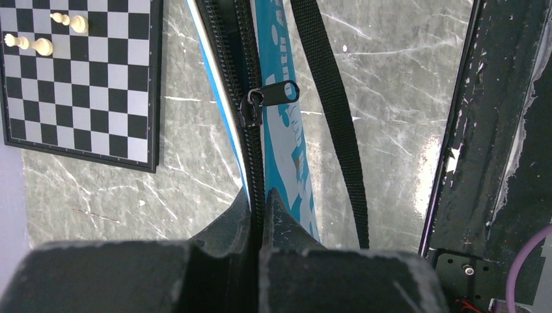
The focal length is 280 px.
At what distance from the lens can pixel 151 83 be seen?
1.340 feet

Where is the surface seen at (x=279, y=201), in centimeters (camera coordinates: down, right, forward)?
(1.8, 0.2, 11.8)

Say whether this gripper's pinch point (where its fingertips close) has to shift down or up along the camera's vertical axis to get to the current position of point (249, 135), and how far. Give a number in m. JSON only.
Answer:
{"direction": "up", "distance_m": 0.026}

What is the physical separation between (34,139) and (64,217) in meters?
0.15

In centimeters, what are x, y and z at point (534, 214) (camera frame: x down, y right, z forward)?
(6.7, 30.5, 32.7)

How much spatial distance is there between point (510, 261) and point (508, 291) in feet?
0.12

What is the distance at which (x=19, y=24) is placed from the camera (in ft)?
1.47

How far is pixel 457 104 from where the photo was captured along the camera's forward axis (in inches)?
13.09

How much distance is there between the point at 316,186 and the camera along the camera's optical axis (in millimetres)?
393

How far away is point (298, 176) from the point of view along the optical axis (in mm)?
201

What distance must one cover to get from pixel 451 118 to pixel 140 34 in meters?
0.43

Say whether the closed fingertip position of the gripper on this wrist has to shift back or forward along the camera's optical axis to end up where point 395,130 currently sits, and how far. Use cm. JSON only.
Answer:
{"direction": "forward", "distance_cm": 20.6}

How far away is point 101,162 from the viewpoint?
455 mm

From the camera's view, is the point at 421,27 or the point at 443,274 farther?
the point at 443,274

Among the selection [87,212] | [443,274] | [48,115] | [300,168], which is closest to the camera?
[300,168]

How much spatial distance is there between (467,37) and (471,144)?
0.406 feet

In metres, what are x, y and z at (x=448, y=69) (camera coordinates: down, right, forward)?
(-0.105, 0.205, 0.329)

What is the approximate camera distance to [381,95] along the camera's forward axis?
0.35m

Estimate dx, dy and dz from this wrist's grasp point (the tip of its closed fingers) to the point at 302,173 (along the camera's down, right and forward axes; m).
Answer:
(-0.006, 0.026, 0.063)

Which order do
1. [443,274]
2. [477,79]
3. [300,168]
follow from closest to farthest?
1. [300,168]
2. [477,79]
3. [443,274]

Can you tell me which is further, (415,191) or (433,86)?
(415,191)

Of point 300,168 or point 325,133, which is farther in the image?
point 325,133

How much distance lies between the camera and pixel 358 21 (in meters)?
0.34

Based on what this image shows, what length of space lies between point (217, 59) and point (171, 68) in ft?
1.18

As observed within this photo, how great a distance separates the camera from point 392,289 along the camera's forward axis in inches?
1.24

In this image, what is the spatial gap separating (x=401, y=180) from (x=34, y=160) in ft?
2.09

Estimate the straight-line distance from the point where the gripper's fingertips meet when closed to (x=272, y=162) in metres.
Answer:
0.02
